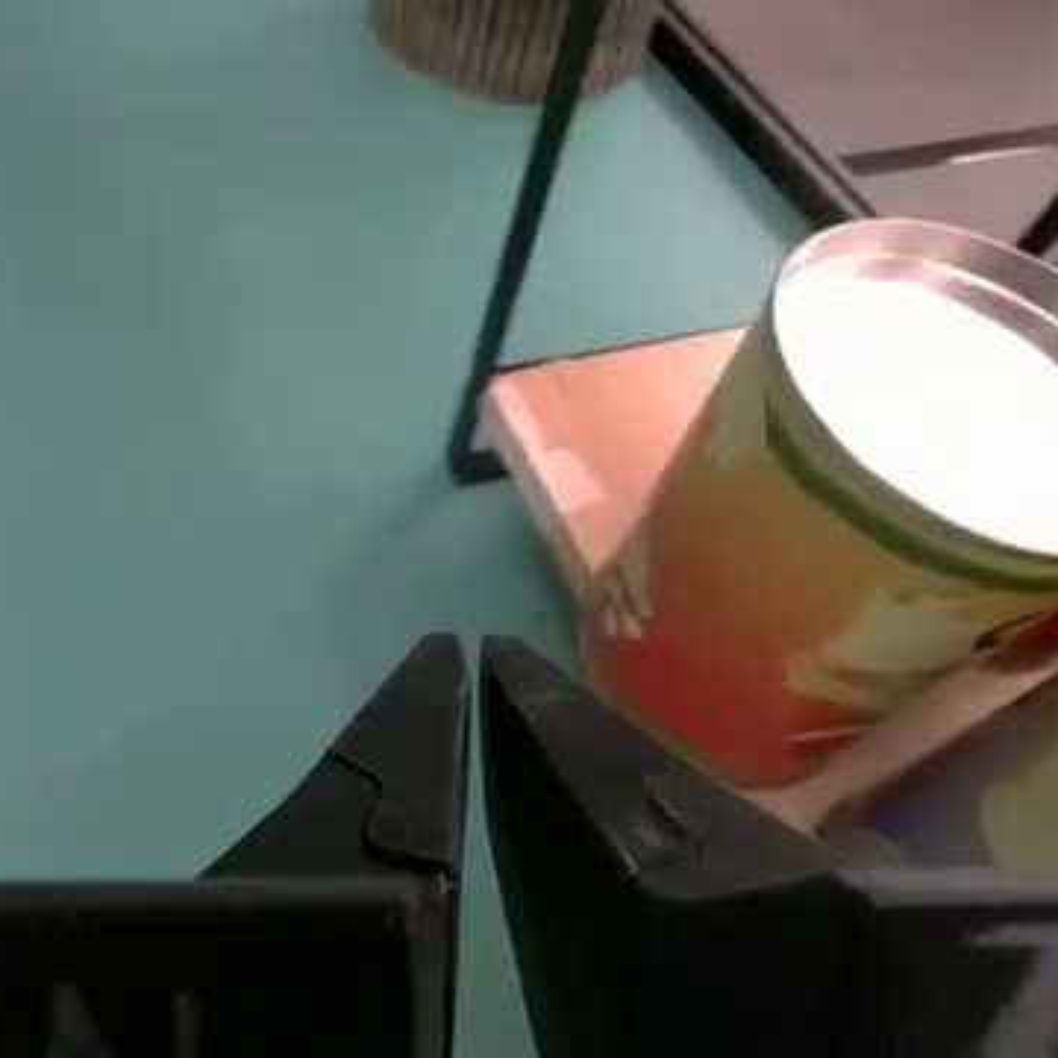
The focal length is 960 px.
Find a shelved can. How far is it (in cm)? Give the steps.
Location: (944, 454)
Edge pixels: (709, 403), (1027, 615)
Size in the image = √((1027 − 709)² + (615 − 403)²) = 382 px
Actual size ≈ 5.8 cm
Distance = focal length × actual size / size in the image = 960 × 5.8 / 382 = 14.6 cm
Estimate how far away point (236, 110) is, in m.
0.399
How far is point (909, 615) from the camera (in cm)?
14.3
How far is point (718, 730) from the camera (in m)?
0.194
